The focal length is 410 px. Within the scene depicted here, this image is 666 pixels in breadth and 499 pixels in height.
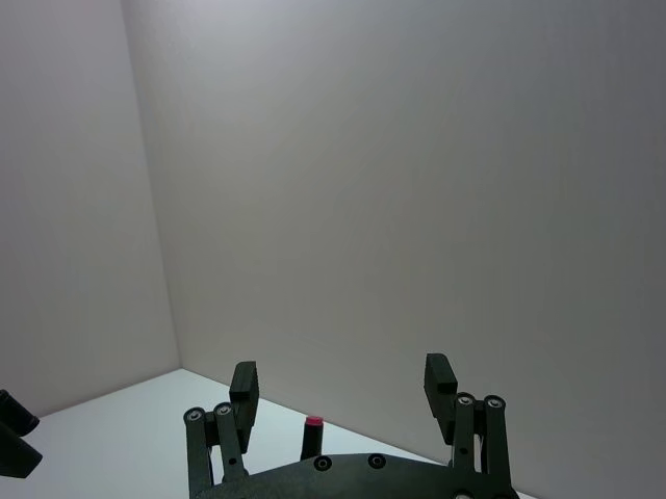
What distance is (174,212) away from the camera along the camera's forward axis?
0.89 meters

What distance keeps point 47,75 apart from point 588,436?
0.94 metres

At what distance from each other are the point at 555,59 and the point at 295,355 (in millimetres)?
530

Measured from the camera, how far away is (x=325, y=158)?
553 millimetres

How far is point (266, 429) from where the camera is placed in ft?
2.07

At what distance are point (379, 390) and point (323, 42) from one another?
46.0 centimetres

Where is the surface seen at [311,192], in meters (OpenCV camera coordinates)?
(-0.026, -0.081, 0.583)

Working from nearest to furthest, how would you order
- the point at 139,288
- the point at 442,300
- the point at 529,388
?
the point at 529,388, the point at 442,300, the point at 139,288

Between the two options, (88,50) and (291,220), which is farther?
(88,50)

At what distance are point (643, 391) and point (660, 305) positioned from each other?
7.5 centimetres

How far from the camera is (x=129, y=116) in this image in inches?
32.27

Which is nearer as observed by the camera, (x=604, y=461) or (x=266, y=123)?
(x=604, y=461)

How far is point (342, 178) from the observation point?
539 millimetres

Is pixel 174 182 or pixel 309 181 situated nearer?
pixel 309 181

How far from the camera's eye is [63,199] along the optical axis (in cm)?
74.5

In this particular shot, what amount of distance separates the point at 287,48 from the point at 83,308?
2.020ft

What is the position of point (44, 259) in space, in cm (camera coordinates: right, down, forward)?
(-51.4, 1.7, 73.1)

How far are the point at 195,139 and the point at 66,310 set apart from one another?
0.40 meters

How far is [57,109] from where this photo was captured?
72.7 centimetres

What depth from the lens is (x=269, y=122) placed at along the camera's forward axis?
2.011 feet

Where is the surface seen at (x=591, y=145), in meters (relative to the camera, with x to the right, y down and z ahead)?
(0.215, -0.086, 0.334)

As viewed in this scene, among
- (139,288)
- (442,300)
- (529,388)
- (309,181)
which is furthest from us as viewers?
(139,288)

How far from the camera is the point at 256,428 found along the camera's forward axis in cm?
63.9
